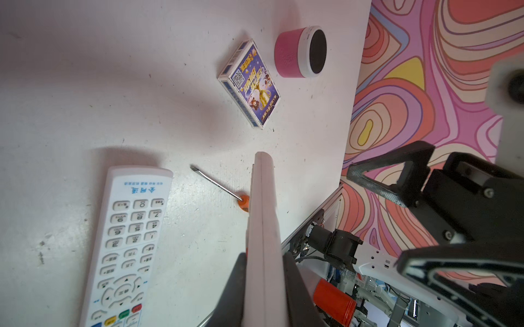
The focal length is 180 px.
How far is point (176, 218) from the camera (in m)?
0.216
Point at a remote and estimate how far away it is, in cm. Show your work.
Location: (137, 188)
Opposite edges: (95, 242), (154, 254)
Size in pixels = √((154 - 95)² + (254 - 242)²) = 60 px
True size ≈ 5.1 cm
Distance = focal length · true size / size in pixels = 180 · 5.1 / 60 = 15.3 cm
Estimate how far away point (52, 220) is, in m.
0.137
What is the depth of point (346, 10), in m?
0.429
